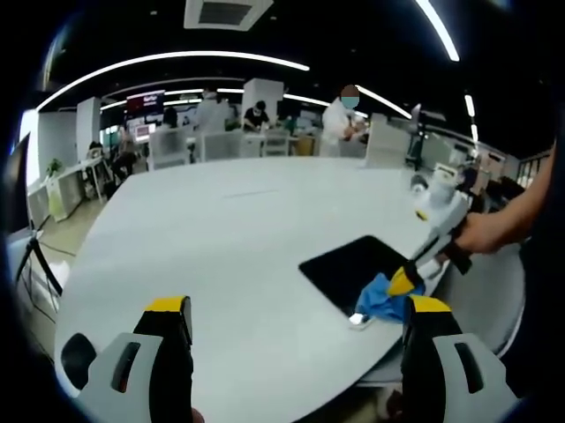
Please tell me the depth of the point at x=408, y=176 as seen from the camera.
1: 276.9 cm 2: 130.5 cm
2
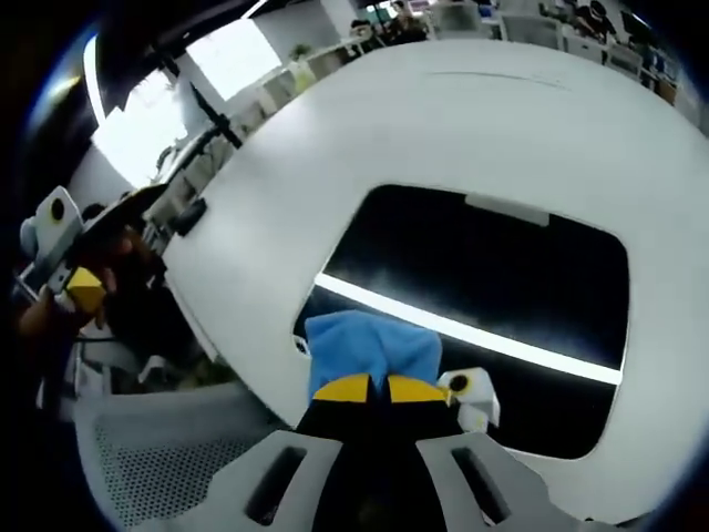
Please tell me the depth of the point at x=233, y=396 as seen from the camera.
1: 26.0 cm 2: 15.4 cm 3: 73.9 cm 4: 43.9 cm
2
